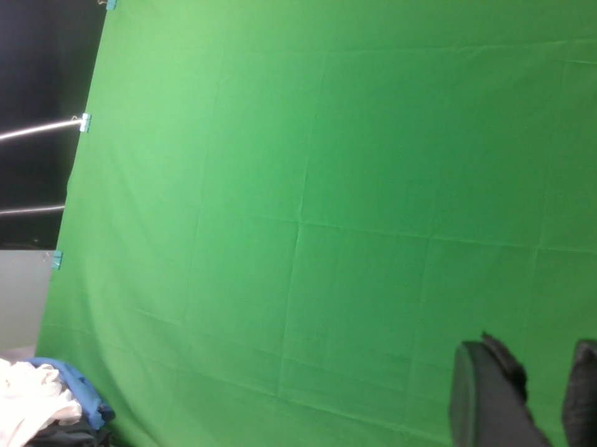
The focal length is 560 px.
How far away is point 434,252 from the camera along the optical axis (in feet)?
2.43

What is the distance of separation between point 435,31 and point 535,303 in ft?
1.29

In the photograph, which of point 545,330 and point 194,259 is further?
point 194,259

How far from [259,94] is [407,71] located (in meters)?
0.24

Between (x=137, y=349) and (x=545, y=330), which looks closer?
(x=545, y=330)

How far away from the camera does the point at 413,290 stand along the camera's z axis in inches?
29.47

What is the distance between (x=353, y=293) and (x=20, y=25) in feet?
2.56

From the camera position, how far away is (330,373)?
0.79m

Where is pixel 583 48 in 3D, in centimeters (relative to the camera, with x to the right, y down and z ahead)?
(35.3, -21.7, 69.0)

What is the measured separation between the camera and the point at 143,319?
0.96 m

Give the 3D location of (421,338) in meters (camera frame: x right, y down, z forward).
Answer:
(0.162, 0.152, 0.736)

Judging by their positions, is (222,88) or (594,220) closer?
(594,220)

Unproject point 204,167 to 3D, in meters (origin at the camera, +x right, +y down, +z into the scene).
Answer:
(-0.152, -0.091, 0.929)

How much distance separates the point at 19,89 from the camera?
105.6cm

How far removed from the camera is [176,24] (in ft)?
3.26

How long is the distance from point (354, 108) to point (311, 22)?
16.3 centimetres

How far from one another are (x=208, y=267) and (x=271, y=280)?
0.12 metres

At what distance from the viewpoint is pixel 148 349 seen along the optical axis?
3.101 feet

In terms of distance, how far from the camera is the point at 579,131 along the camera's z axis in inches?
26.67

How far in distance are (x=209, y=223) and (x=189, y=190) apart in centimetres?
7.0

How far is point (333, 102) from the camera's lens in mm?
841
